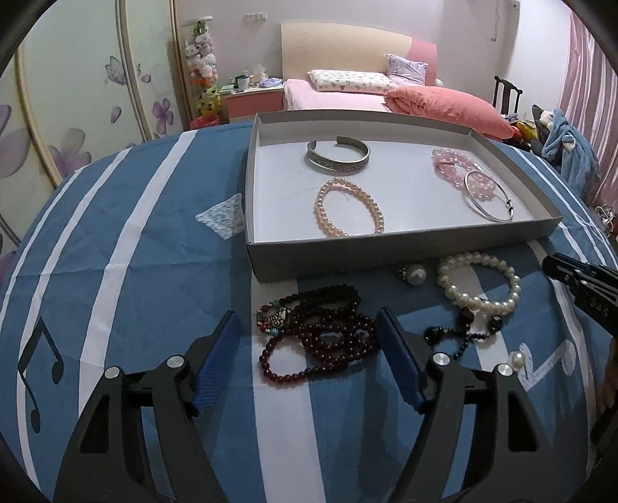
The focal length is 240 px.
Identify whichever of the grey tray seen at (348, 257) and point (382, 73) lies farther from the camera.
I'd go with point (382, 73).

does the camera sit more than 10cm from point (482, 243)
Yes

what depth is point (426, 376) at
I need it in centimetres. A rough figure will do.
I'd say 6cm.

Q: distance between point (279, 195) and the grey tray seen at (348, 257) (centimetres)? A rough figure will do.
Straight line: 9cm.

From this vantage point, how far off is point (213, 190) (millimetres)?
About 199mm from the camera.

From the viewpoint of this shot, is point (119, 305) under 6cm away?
No

